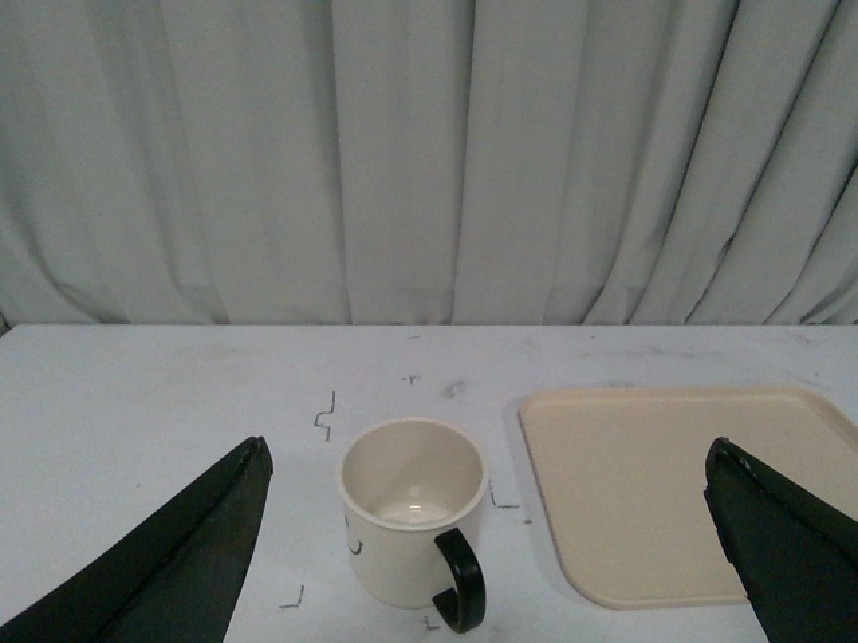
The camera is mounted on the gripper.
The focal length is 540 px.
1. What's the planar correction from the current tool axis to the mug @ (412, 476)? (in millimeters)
left 20 mm, then down 218 mm
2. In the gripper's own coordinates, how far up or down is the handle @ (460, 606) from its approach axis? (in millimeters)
down 188 mm
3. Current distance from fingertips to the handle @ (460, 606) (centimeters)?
~20.8 cm
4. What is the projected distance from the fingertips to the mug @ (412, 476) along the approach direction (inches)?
~8.1 in
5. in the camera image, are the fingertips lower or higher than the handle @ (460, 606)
higher
